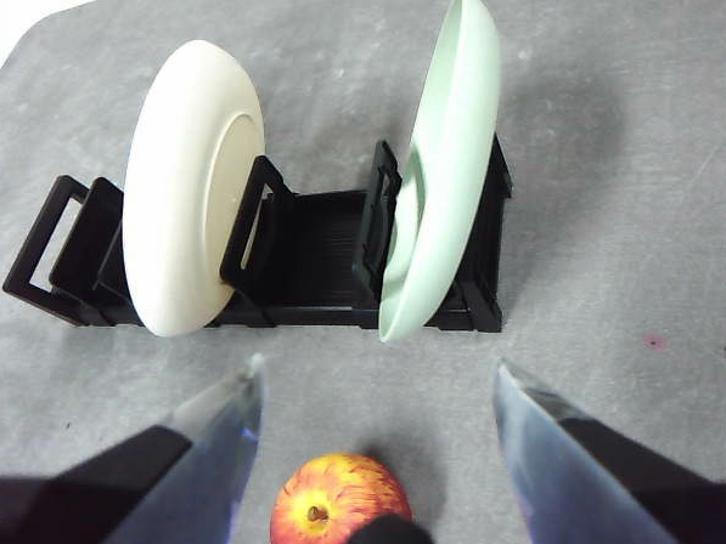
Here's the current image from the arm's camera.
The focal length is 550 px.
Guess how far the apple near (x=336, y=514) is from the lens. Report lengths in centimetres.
27.9cm.
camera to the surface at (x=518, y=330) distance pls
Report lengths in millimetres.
I'd say 351mm.
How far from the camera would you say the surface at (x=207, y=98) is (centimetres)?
The depth is 31.5cm.
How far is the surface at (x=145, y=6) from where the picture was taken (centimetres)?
Depth: 78.9cm.
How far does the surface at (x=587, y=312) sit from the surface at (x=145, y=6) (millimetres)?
roughly 753mm
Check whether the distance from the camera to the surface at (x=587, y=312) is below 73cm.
yes
